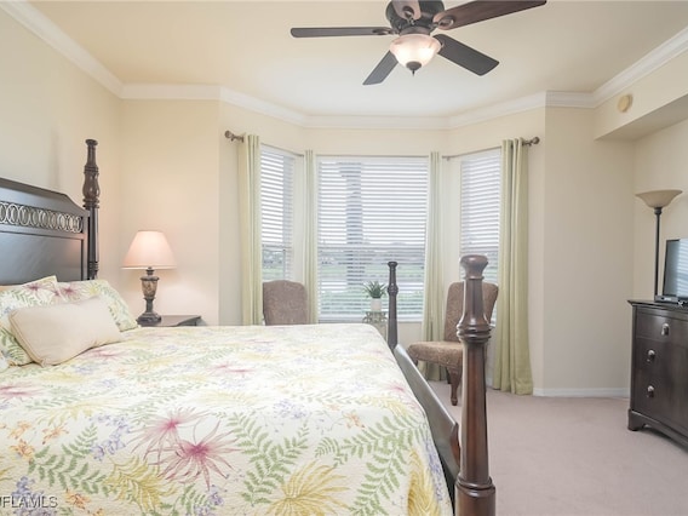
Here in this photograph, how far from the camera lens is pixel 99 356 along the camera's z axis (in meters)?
1.99

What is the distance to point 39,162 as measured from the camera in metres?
2.97

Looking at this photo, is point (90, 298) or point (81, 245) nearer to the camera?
point (90, 298)

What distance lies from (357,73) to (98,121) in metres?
2.13

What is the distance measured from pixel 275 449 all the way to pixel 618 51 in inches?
141

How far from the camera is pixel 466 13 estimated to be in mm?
2088

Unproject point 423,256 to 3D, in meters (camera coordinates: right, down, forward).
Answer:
(0.88, -0.02, 4.85)

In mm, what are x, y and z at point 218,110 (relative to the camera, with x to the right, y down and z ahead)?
(-1116, -1314, 4012)

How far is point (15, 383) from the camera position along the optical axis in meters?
1.57

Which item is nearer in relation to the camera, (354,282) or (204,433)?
(204,433)

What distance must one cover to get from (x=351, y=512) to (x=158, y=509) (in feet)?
1.60

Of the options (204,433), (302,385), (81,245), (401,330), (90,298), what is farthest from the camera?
(401,330)

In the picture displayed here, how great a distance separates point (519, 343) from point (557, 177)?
1591 millimetres

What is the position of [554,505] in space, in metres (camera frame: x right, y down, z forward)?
(1.05, 1.24, 2.18)

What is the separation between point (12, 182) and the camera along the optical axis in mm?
2536

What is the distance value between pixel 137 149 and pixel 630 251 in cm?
458

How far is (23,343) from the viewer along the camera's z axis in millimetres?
1872

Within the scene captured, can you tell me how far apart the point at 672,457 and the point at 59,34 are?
4862 mm

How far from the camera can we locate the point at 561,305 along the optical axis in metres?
4.05

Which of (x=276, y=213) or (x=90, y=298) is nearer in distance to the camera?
(x=90, y=298)

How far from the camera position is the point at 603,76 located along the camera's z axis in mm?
3602

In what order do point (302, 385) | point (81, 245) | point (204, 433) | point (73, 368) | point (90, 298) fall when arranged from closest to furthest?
point (204, 433), point (302, 385), point (73, 368), point (90, 298), point (81, 245)

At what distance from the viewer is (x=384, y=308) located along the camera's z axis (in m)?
4.81
